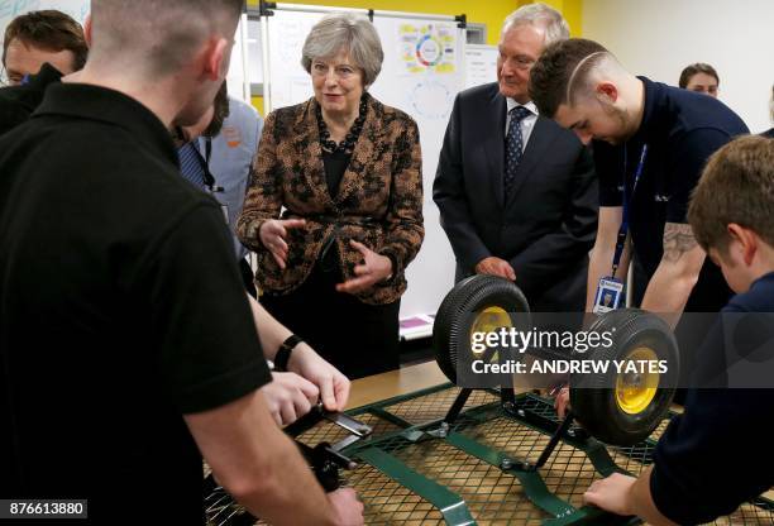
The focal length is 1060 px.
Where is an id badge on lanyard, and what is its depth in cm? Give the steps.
Position in the image: (610, 282)
Opposite edges: (603, 312), (644, 144)
Size in pixels = √((644 - 603)² + (312 - 144)²) = 173 px
Actual size ≈ 39.1 cm
Depth = focal length × actual size / size in pixels = 1060 × 39.1 / 173 = 239.6 cm
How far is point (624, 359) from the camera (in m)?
1.949
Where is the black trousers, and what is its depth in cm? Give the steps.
Position in the image: (339, 324)
Opposite edges: (264, 292), (399, 360)
Size in pixels = √((399 - 264)² + (360 - 292)²) = 151 px
Actual size ≈ 38.2 cm
Depth = focal length × actual size / size in pixels = 1060 × 38.2 / 151 = 268.2 cm
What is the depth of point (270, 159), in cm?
265.7
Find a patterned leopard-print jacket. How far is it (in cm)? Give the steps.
Position in the image: (345, 215)
Opposite edges: (237, 223), (421, 177)
Size in pixels = √((421 - 237)² + (223 - 177)²) = 190 px
Actual size ≈ 47.6 cm
Depth = focal length × actual size / size in pixels = 1060 × 47.6 / 190 = 265.6 cm
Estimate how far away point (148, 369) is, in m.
1.570
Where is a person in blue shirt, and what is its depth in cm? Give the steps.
Position in the image: (641, 177)
Opposite edges: (591, 41), (687, 385)
Size in pixels = √((687 - 591)² + (385 - 41)²) = 357 px
Actual size ≈ 78.1 cm
Depth = focal length × actual size / size in pixels = 1060 × 78.1 / 357 = 231.9 cm
